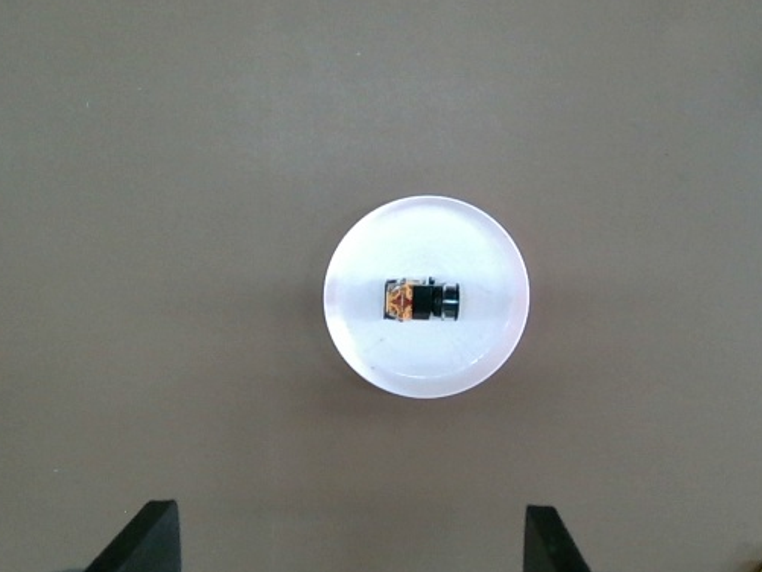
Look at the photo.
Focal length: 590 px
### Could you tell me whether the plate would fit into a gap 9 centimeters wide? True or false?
false

